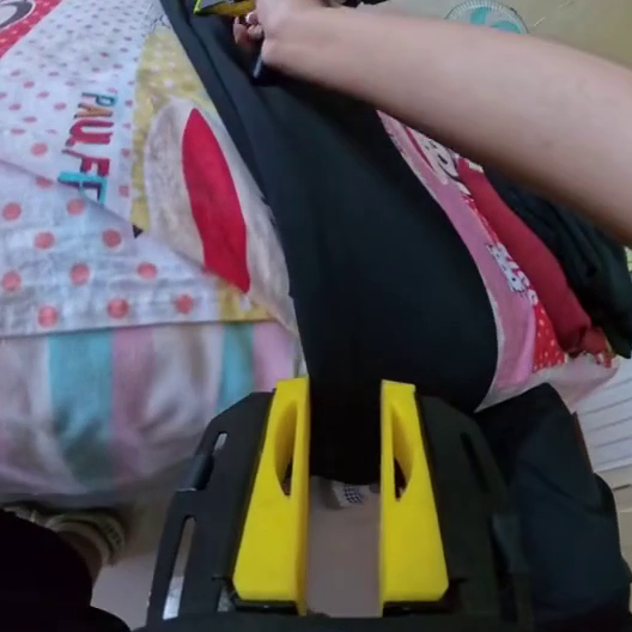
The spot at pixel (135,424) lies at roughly 119 mm from the camera.
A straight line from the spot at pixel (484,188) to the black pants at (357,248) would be 337 mm long.
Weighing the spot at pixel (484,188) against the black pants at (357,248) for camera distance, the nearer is the black pants at (357,248).
